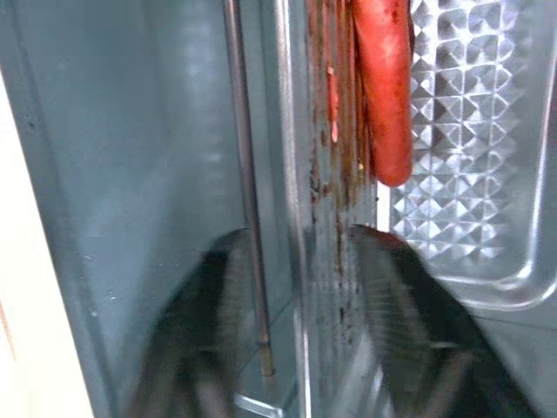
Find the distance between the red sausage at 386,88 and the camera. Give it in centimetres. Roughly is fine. Around 15 cm
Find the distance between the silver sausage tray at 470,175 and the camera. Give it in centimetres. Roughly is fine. Around 23 cm
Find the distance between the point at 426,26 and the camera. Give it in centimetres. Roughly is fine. Around 21 cm
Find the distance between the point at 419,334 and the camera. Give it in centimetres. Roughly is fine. Around 6 cm
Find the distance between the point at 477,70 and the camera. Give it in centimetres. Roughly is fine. Around 21 cm
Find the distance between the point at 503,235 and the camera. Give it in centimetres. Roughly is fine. Around 23 cm
